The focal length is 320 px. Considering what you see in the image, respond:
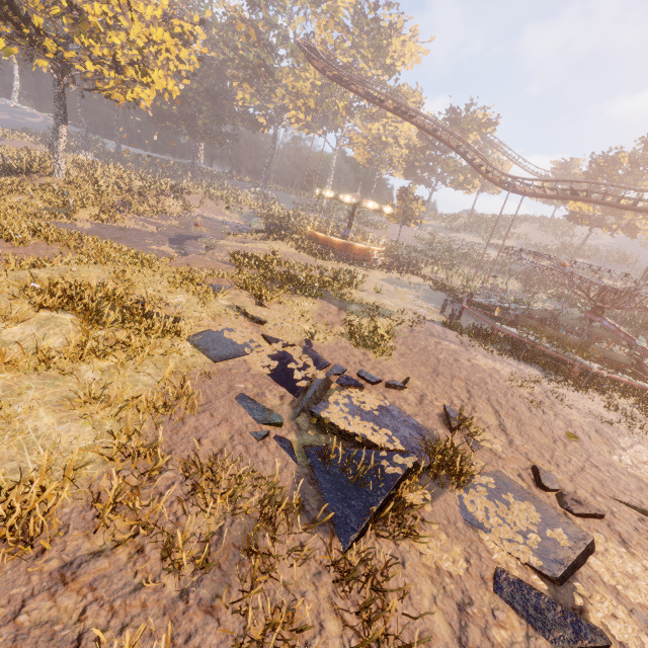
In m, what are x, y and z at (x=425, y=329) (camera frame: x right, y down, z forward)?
(4.24, 0.23, 13.52)

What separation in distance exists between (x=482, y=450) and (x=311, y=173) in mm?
65153

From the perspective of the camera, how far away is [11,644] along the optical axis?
2.67 metres

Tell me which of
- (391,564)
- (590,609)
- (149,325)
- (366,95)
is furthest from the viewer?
(366,95)

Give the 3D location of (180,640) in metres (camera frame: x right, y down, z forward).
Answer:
(-1.30, 2.88, 2.95)

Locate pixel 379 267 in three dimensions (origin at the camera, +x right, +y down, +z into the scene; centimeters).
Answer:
(453, -461, 2659)

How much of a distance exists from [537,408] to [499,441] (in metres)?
2.37

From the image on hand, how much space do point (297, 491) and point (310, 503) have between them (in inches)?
12.7

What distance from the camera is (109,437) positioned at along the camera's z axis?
15.8ft

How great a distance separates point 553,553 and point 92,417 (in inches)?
278

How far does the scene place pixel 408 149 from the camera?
60344 millimetres

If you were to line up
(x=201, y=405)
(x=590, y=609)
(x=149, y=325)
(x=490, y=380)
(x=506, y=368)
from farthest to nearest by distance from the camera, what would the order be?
(x=506, y=368) > (x=490, y=380) > (x=149, y=325) > (x=201, y=405) > (x=590, y=609)

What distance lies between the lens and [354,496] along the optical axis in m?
4.66

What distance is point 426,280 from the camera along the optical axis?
1077 inches

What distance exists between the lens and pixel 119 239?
17.0m

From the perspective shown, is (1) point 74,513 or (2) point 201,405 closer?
(1) point 74,513

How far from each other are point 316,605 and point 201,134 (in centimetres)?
6583

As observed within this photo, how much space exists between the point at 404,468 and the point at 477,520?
4.58ft

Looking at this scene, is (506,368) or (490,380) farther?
(506,368)

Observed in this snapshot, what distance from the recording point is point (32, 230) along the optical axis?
449 inches

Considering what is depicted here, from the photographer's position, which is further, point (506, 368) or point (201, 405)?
point (506, 368)

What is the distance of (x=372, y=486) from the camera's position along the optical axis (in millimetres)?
4797

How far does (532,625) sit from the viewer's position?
382 centimetres
